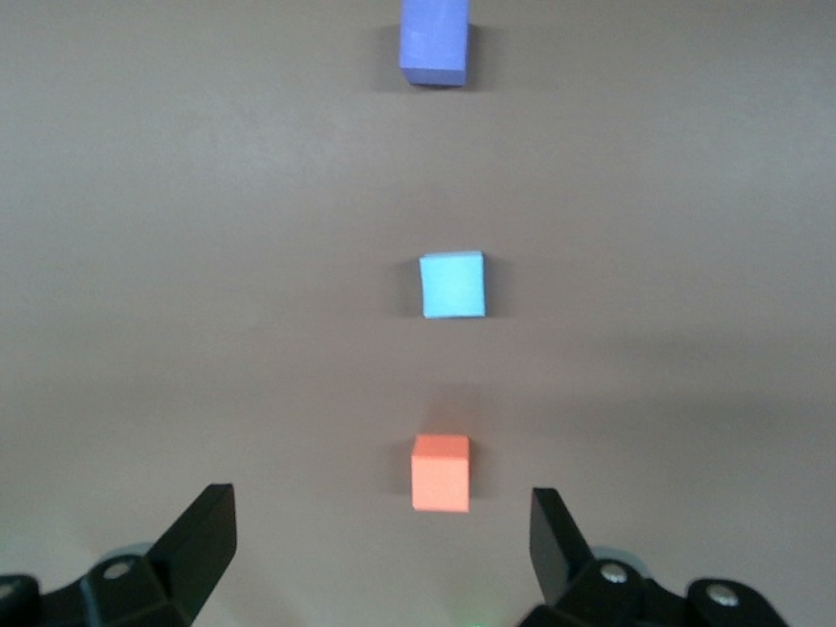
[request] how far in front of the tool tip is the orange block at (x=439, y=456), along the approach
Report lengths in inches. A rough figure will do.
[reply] Around 15in to go.
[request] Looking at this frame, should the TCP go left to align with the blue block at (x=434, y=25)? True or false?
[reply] false
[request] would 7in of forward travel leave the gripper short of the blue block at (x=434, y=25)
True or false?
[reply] true
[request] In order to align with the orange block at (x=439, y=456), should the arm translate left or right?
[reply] From what I can see, right.
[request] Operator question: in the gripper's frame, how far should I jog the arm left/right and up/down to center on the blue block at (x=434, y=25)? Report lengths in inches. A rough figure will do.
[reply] Move 1in to the right and 11in up.
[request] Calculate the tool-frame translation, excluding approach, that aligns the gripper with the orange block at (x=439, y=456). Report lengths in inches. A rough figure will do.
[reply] Move 1in to the right and 5in down.
